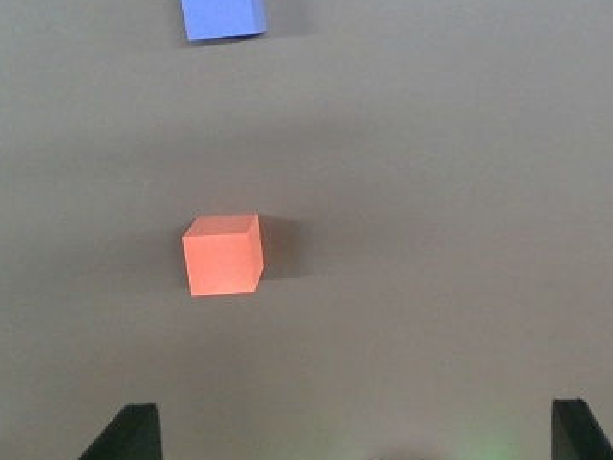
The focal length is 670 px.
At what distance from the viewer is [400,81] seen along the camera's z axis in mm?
629

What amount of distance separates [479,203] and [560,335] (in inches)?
6.96

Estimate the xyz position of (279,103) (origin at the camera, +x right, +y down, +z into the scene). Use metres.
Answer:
(-0.026, -0.124, 0.651)

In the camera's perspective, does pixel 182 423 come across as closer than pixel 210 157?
No

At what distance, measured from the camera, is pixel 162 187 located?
695 mm

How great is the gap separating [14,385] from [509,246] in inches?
22.04

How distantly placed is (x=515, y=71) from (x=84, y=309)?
1.681 ft

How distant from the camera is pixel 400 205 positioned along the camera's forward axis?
26.44 inches

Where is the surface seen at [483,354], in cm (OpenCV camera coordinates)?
(19.3, 13.6, 71.8)

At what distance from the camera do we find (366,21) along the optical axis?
61.3cm

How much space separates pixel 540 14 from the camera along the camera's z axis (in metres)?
0.590

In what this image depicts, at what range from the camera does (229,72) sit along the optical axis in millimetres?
646

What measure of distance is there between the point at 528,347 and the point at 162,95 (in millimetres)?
462

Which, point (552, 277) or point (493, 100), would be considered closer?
point (493, 100)

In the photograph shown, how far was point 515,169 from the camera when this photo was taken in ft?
2.114

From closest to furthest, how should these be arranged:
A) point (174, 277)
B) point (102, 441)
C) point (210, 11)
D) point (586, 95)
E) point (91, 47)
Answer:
point (102, 441) → point (210, 11) → point (586, 95) → point (91, 47) → point (174, 277)

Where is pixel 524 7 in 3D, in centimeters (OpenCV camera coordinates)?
(20.4, -20.9, 59.0)

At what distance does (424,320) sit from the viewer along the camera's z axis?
71.2cm

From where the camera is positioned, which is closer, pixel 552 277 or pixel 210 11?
pixel 210 11

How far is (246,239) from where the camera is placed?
0.643 metres

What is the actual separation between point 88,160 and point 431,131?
1.126 feet

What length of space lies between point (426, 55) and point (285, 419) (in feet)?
1.410

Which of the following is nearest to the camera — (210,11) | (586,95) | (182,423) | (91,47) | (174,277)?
(210,11)
